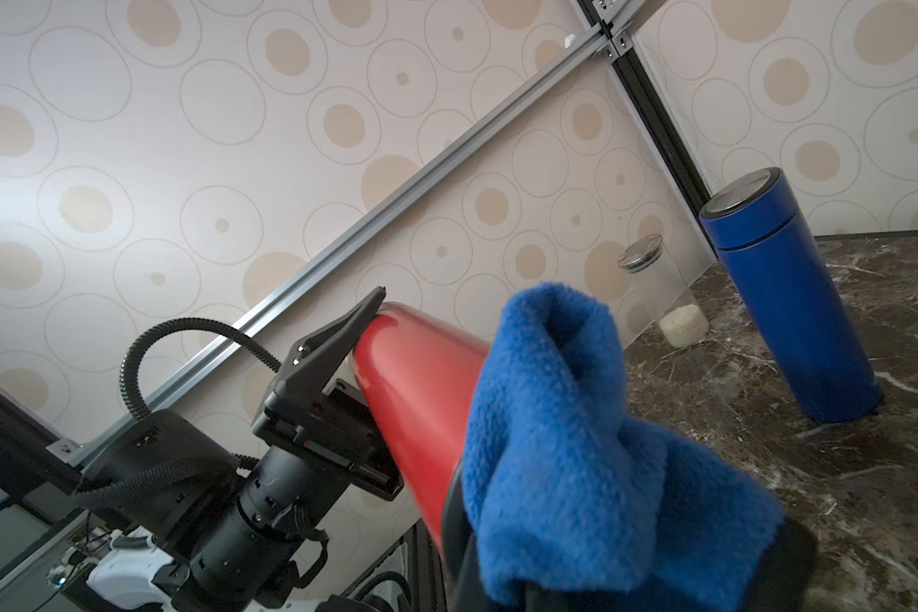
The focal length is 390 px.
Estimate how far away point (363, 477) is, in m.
0.26
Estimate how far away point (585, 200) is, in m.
0.71
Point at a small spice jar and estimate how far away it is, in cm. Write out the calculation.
Position in the image: (655, 277)
Edges: (645, 304), (684, 282)
Size in the image = √((684 - 645)² + (304 - 282)²) = 45 px
True size ≈ 6.1 cm
Depth = focal length · true size / size in the image = 390 · 6.1 / 45 = 52.9 cm
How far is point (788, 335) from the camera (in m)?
0.33
